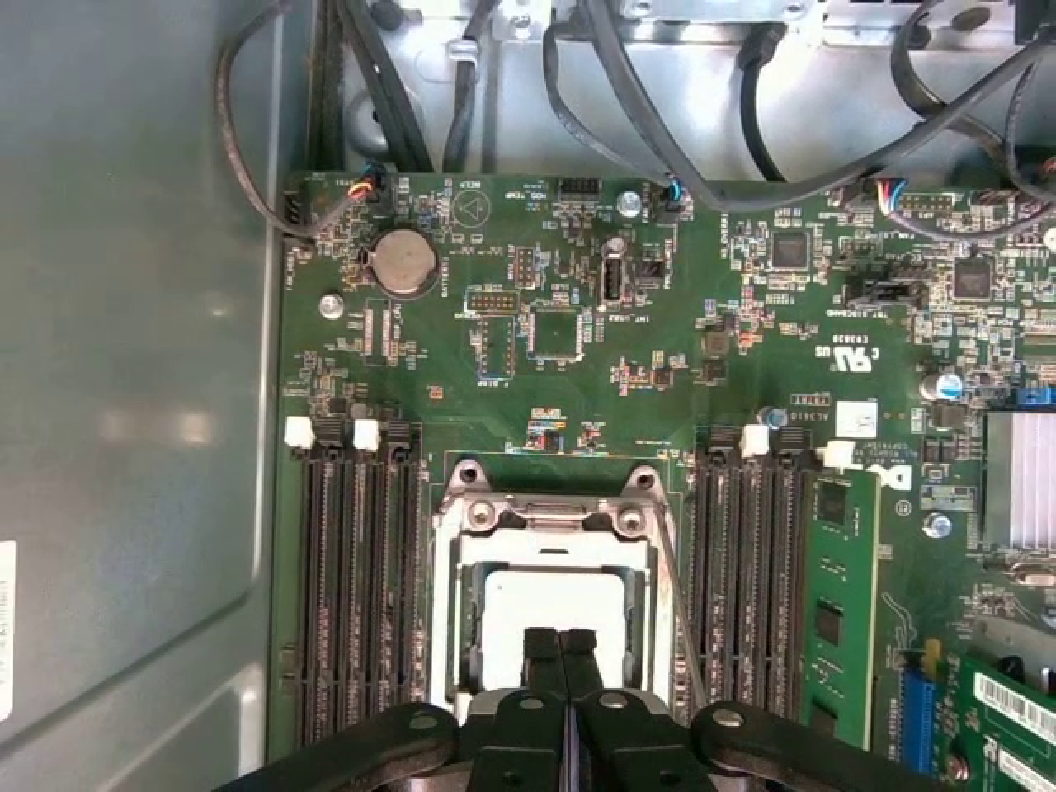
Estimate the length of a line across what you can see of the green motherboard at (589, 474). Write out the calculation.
Real span ≈ 22.5 cm
Edges: (277, 460), (984, 492)
Span in pixels = sqrt((984 - 277)^2 + (492 - 460)^2) = 708 px
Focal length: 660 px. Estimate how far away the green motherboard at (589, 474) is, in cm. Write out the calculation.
Distance = focal length * real span / span in pixels = 660 * 22.5 / 708 = 21.0 cm
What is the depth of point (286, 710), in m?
0.209
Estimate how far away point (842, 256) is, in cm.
20.7
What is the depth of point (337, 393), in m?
0.211
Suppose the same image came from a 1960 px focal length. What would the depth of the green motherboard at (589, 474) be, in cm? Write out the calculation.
Distance = focal length * real span / span in pixels = 1960 * 22.5 / 708 = 62.3 cm
